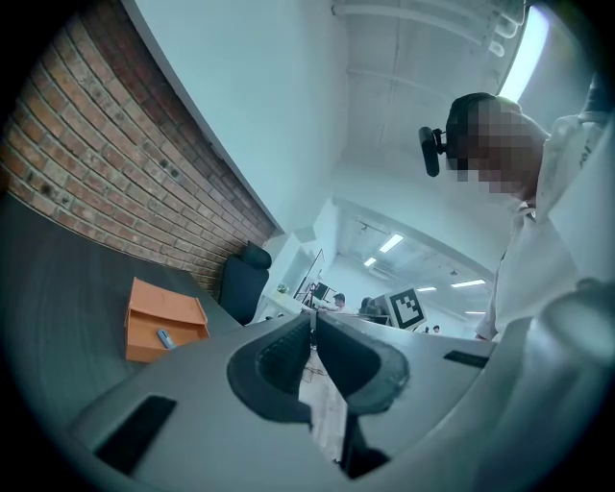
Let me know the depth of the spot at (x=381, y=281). 198.4 in.
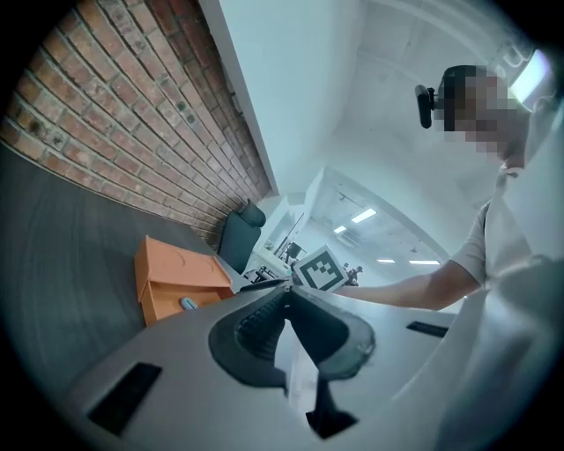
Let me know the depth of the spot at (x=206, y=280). 12.0 in.
